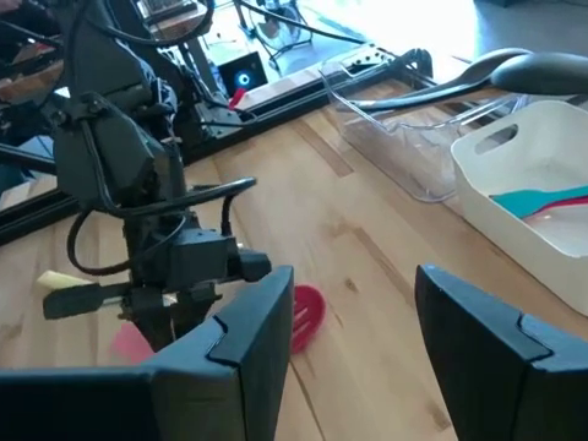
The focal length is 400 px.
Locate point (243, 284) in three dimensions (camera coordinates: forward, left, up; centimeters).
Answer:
(42.0, 5.2, -6.6)

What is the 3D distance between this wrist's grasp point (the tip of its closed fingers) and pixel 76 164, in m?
0.251

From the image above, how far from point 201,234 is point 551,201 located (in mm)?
318

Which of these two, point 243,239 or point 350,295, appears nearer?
point 350,295

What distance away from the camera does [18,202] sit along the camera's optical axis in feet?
2.316

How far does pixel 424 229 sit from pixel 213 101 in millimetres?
426

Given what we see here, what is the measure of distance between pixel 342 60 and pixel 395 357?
0.588m

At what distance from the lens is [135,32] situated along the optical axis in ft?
1.668

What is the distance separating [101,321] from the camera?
45.4 cm

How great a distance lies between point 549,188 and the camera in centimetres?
40.3

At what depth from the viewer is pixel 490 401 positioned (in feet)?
0.223

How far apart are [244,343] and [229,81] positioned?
227.1 centimetres

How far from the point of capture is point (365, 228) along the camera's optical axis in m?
0.447

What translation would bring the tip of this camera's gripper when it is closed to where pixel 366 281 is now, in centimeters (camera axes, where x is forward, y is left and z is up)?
(28.4, -5.4, -4.2)

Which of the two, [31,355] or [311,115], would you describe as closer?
[31,355]

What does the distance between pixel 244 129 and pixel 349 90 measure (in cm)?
19.4

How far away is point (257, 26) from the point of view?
10.862 ft

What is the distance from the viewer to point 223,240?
329 mm

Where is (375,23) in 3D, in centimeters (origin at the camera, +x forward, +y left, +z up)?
(336.2, -70.2, 168.9)

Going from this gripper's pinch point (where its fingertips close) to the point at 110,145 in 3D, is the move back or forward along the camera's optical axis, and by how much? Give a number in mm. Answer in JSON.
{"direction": "forward", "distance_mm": 179}

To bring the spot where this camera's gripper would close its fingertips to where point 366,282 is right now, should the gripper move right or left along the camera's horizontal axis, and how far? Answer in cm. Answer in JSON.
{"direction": "right", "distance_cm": 5.3}

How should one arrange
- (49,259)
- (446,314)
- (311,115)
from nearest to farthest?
(446,314)
(49,259)
(311,115)

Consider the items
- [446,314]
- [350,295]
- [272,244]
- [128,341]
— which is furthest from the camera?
[272,244]

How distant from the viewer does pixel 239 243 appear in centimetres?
48.7

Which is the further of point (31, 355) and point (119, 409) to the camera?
point (31, 355)

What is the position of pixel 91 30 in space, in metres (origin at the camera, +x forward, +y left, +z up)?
(0.332, 0.163, 0.154)

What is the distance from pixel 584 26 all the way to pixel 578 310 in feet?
9.628
